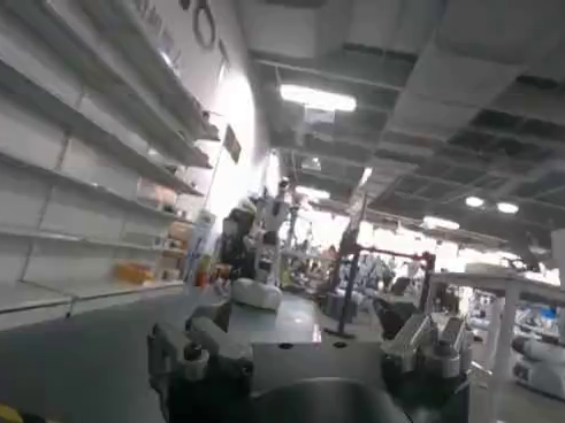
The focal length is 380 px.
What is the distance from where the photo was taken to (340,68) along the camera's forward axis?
6.32 meters

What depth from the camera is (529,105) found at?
5146mm

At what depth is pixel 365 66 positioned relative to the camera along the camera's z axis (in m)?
6.23

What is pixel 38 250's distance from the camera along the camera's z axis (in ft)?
7.60
